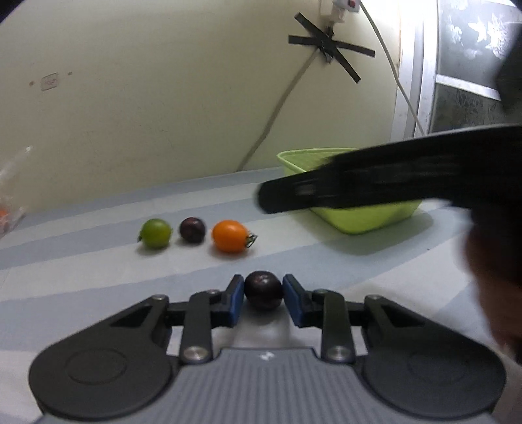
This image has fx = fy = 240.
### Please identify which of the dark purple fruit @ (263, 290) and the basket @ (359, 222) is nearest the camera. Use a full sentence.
Of the dark purple fruit @ (263, 290) and the basket @ (359, 222), the lower depth value goes to the dark purple fruit.

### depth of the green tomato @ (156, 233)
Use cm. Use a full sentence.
The z-distance from the camera to the green tomato @ (156, 233) is 20.8 cm.

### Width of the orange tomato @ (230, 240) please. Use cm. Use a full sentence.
In reality, the orange tomato @ (230, 240) is 3.5 cm wide.

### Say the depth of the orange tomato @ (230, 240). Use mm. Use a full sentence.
In this image, the depth of the orange tomato @ (230, 240) is roughly 207 mm.

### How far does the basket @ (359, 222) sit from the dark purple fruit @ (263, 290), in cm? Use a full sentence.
The segment joining the dark purple fruit @ (263, 290) and the basket @ (359, 222) has a length of 13.6 cm.

